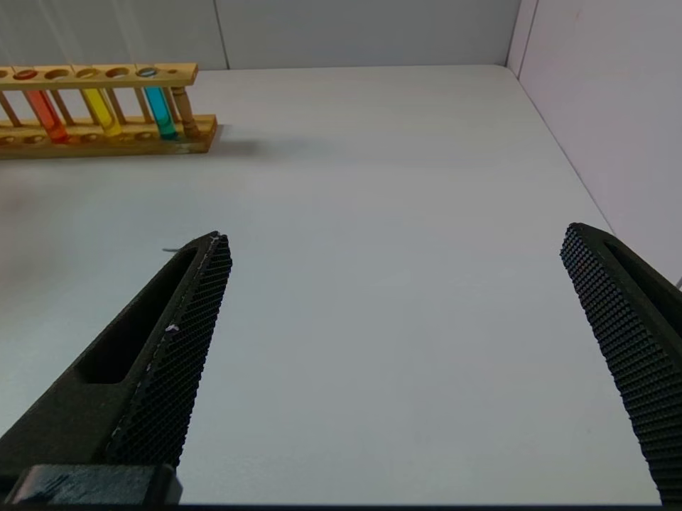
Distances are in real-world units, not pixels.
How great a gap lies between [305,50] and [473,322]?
0.548 metres

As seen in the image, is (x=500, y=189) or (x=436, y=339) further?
(x=500, y=189)

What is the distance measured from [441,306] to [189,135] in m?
0.364

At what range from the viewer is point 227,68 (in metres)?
0.734

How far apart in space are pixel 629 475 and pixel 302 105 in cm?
55.6

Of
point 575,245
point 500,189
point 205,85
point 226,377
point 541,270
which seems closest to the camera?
point 575,245

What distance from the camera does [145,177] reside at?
50.0cm

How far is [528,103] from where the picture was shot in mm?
642

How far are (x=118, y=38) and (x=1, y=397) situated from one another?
59.5cm

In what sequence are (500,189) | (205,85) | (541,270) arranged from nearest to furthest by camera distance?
(541,270), (500,189), (205,85)

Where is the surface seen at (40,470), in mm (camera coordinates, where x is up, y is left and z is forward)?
(-25, 35, 55)

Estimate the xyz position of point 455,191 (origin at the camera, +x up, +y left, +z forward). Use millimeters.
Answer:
(66, -119, 478)

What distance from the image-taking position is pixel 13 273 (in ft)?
1.187

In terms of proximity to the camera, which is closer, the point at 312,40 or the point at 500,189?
the point at 500,189

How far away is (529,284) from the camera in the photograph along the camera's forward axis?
37.5 cm

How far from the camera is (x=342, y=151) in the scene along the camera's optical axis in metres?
0.542

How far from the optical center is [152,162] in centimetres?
52.5

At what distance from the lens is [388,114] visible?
618 millimetres

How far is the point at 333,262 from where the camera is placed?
1.293ft

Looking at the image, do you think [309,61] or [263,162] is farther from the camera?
[309,61]

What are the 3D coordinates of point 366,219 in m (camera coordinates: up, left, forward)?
(0.034, -0.025, 0.441)

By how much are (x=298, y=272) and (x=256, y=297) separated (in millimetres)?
43

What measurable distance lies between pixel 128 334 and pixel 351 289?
0.284 meters
